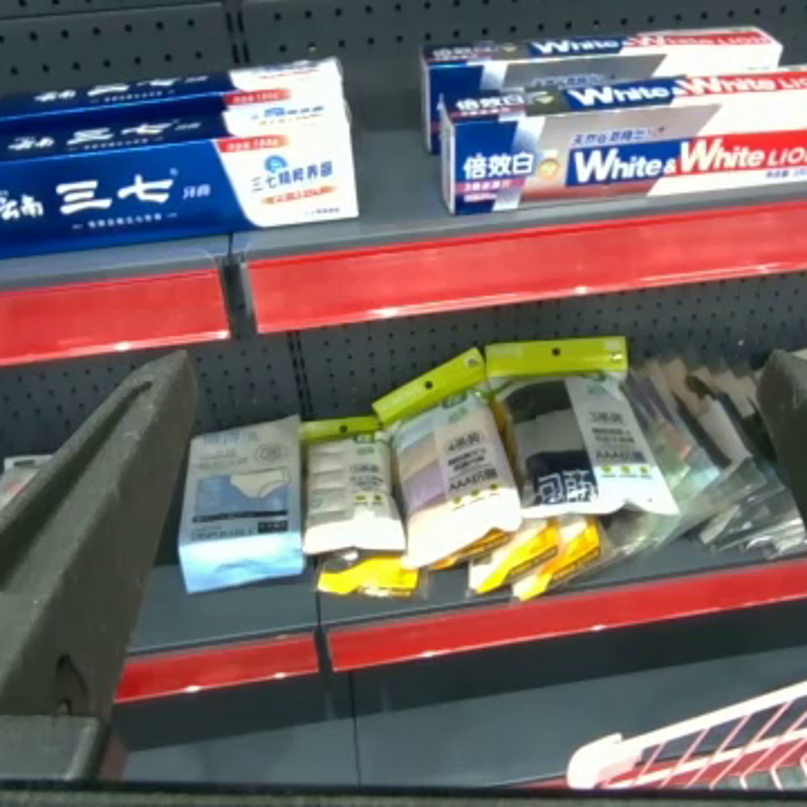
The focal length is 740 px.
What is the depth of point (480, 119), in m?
0.389
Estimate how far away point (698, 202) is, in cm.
43.1
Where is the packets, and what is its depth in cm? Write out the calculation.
Position in the image: (442, 469)
Edges: (397, 471), (499, 445)
Apparent span = √((499 − 397)² + (471 − 445)²) = 105 px
Actual span ≈ 11.6 cm
Distance = focal length × actual span ÷ apparent span = 740 × 11.6 ÷ 105 = 81.8 cm
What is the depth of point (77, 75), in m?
0.611
